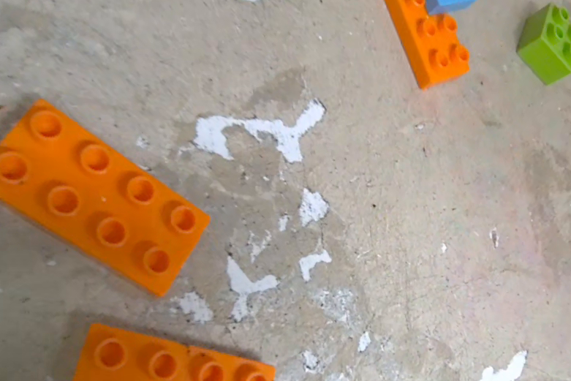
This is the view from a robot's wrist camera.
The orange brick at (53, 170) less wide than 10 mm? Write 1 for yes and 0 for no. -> 0
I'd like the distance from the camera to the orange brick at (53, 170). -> 153 mm
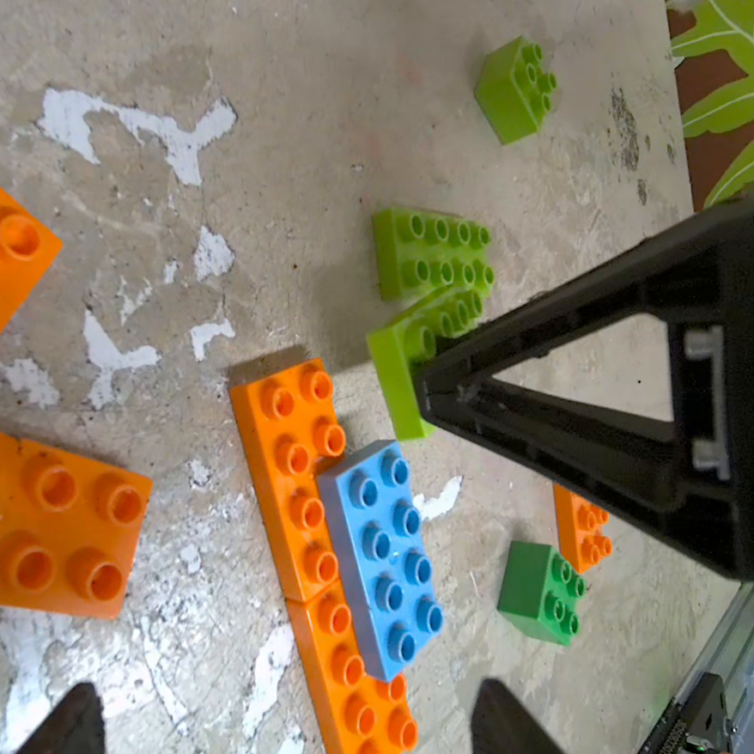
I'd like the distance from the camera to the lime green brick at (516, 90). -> 270 mm
